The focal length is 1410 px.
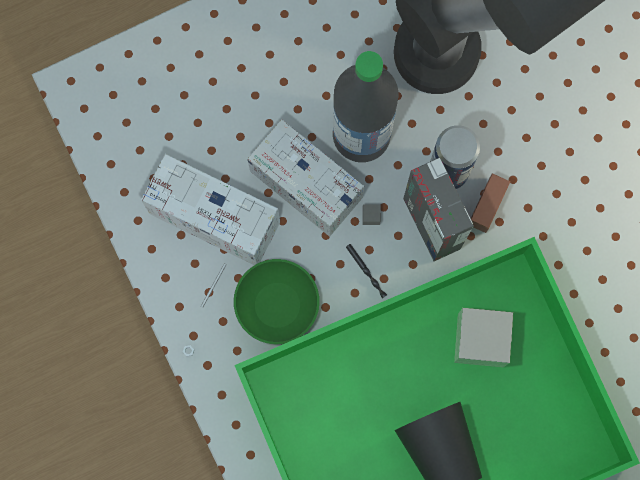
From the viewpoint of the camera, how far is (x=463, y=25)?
1.558 m

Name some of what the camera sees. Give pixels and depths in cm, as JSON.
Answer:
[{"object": "bottle", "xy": [364, 109], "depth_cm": 161.5}]

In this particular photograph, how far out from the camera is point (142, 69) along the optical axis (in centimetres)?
184.5

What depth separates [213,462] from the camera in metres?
2.480

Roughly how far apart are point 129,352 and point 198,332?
29.93 inches

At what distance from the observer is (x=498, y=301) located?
178.6cm

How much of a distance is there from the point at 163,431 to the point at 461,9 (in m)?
1.211

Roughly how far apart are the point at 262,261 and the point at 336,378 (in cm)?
17.4

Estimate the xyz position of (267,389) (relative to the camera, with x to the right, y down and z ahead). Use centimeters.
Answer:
(-6.6, 18.8, 176.7)

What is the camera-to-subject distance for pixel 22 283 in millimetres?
2538

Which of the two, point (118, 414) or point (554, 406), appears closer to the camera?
point (554, 406)

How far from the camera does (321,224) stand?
1.768 metres

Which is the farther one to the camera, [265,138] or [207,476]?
[207,476]

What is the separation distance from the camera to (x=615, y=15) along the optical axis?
1.857 m

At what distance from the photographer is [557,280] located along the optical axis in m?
1.794

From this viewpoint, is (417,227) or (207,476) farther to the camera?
(207,476)

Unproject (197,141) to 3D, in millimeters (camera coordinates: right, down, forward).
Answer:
(-159, -128, 1828)

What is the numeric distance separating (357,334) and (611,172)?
1.284ft
